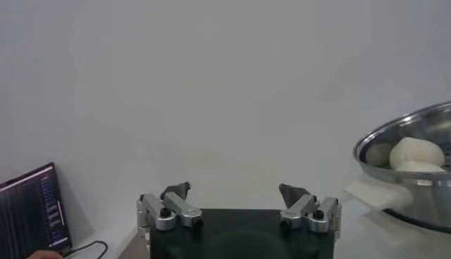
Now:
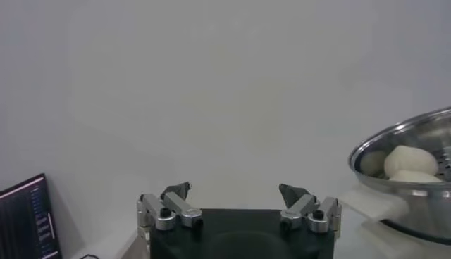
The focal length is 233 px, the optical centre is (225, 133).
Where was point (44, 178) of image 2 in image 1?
[53, 167]
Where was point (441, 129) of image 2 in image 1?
[448, 122]
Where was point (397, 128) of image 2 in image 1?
[403, 120]
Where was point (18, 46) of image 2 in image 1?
[26, 37]
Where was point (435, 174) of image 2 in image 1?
[442, 165]
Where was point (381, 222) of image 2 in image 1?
[384, 211]
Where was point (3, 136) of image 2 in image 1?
[13, 125]
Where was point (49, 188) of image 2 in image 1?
[59, 177]
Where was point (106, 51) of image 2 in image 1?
[113, 41]
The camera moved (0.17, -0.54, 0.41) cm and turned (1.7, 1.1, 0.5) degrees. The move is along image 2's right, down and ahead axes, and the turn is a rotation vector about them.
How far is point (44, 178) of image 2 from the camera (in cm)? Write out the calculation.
In image 1: (53, 167)
Lens distortion: small
With the camera's turn undone = (53, 167) rotated by (-1.7, -1.1, -0.5) degrees = (45, 176)
Disparity in y = 176 − 178 = -2 px, too small to triangulate
Depth ≈ 68.3 cm
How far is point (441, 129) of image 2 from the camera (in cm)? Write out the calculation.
In image 1: (448, 122)
Lens distortion: small
With the camera's turn undone = (448, 122) rotated by (-1.7, -1.1, -0.5) degrees = (439, 127)
Disparity in x = 439 − 441 = -2 px, too small to triangulate
Depth ≈ 44.0 cm
